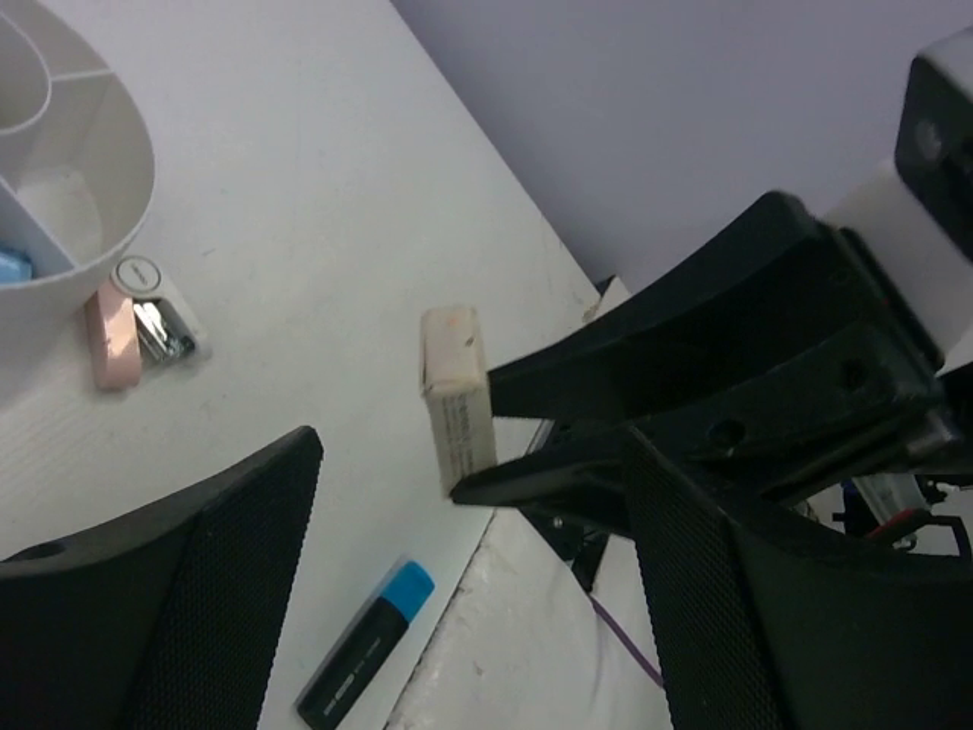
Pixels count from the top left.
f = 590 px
Input: Am I, at my fingertips, closer than 1.7 cm to the small eraser @ (453, 361)? (yes/no)
Output: no
Input: How far off is the organiser @ (76, 145) from whoever took this picture? Answer in cm.
Output: 27.8 cm
Input: What's the approach-axis offset to the blue marker @ (362, 653) from the fingertips? Answer in cm.
Output: 2.1 cm
Input: Checking alignment with the blue marker @ (362, 653): does the arm go left or right?
Output: left
